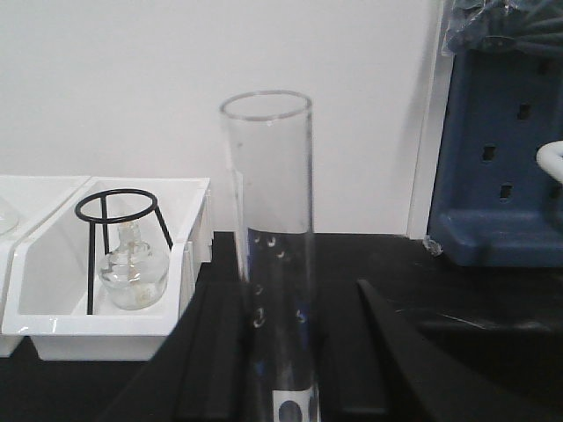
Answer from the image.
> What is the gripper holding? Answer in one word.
Tube
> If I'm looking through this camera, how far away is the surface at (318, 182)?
64.1 centimetres
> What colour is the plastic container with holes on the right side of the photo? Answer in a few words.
Dark greyish blue
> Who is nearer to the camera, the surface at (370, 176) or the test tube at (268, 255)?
the test tube at (268, 255)
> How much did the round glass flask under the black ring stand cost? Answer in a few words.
Can't tell from the photo
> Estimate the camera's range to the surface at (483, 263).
55.2 centimetres
